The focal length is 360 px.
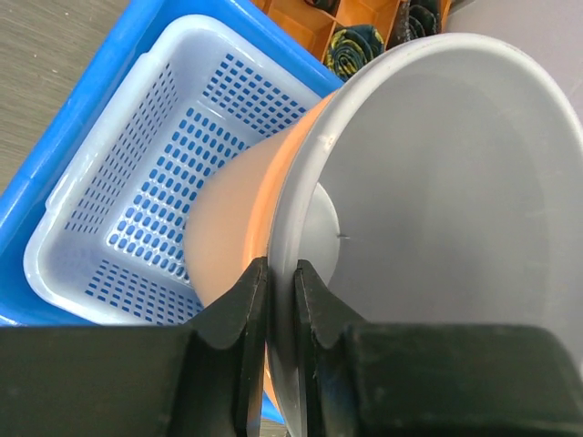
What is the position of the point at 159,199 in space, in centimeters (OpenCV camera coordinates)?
(-13.6, -2.4, 38.3)

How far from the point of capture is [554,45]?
40.1 cm

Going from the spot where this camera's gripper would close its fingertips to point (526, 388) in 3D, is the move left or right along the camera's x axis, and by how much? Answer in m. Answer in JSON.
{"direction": "right", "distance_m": 0.023}

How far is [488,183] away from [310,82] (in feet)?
0.603

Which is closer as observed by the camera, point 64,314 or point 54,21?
point 64,314

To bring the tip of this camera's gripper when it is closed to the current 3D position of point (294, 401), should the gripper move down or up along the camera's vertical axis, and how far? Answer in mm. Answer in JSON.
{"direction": "down", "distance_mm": 41}

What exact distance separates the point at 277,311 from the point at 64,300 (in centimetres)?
21.2

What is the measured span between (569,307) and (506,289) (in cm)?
3.2

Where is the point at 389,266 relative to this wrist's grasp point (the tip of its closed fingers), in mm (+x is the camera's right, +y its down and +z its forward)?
(78, 14, 113)

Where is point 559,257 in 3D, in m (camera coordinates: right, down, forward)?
(0.160, 0.020, 0.207)

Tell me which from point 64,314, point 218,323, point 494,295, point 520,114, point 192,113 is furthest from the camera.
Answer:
point 192,113

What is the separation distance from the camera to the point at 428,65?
16.4 cm

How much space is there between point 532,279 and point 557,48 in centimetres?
32.9

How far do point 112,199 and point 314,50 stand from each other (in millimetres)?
322

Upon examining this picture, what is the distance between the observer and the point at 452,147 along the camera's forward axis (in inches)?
8.72

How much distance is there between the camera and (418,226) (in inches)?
9.96

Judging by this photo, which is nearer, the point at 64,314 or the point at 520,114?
the point at 520,114

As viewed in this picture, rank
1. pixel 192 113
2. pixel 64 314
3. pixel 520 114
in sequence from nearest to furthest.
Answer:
pixel 520 114 < pixel 64 314 < pixel 192 113

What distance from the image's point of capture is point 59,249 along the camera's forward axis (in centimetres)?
27.2

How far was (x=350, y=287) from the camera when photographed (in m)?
0.270

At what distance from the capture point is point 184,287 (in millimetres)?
391

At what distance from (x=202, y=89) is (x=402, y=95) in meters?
0.244

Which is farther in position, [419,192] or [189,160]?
[189,160]

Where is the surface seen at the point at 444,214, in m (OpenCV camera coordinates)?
(0.108, -0.006, 0.244)

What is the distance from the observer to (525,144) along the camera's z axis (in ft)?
0.666

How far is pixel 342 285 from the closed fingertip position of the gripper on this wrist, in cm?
13.5

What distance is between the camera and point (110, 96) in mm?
270
